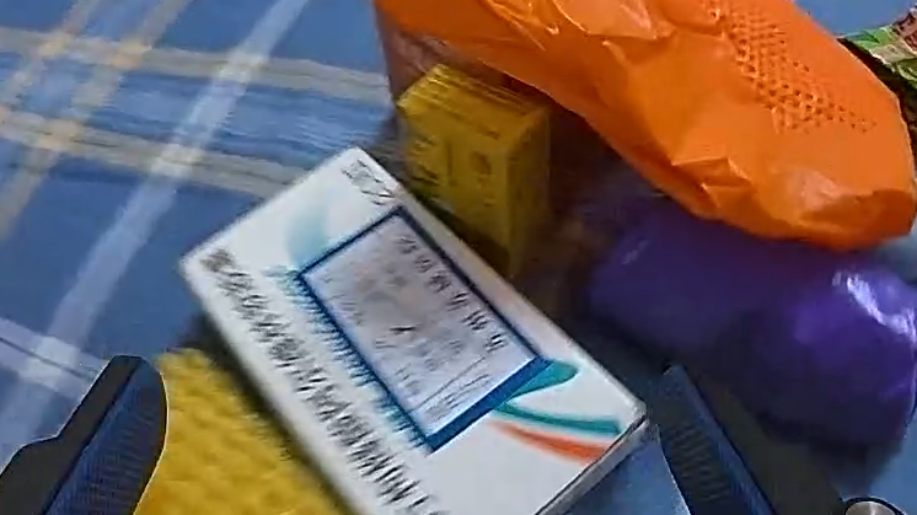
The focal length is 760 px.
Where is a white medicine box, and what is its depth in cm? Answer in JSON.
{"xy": [412, 363], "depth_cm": 13.3}
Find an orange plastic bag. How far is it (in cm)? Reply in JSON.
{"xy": [633, 74], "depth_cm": 12.2}
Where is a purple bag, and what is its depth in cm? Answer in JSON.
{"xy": [768, 332], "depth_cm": 12.5}
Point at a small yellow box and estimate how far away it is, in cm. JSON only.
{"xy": [473, 148], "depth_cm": 13.9}
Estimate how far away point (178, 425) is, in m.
0.131
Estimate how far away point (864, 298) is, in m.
0.120
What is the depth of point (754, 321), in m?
0.127
